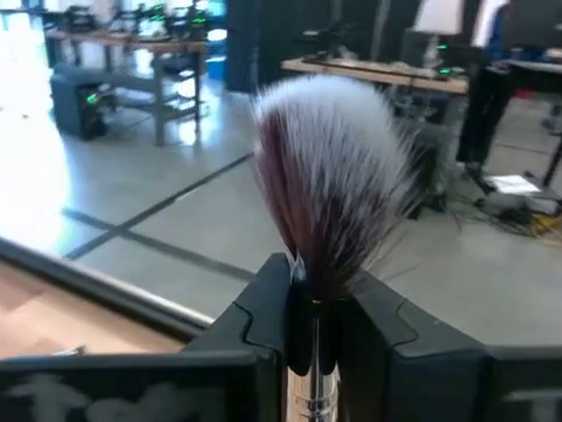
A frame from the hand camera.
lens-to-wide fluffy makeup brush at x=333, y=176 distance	0.08 m
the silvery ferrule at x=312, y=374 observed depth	0.09 m
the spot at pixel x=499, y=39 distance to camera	2.57 m
